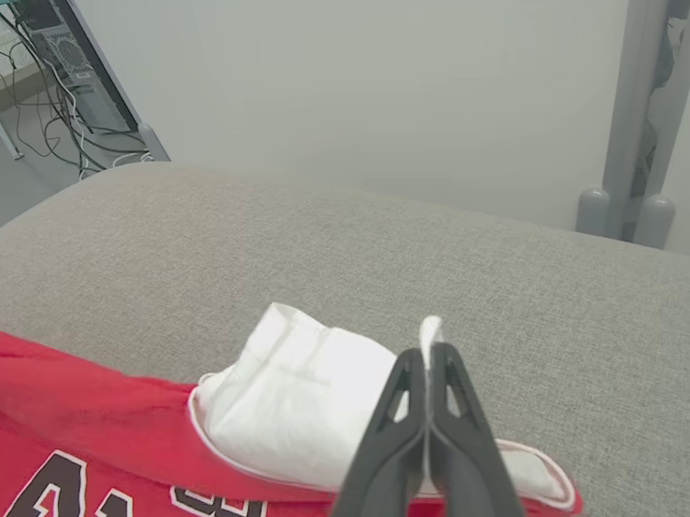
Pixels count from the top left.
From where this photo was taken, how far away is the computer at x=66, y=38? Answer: It's roughly 135cm from the lens.
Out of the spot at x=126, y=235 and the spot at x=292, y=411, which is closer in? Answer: The spot at x=292, y=411 is closest.
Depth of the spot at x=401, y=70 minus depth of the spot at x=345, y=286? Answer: 31cm behind.
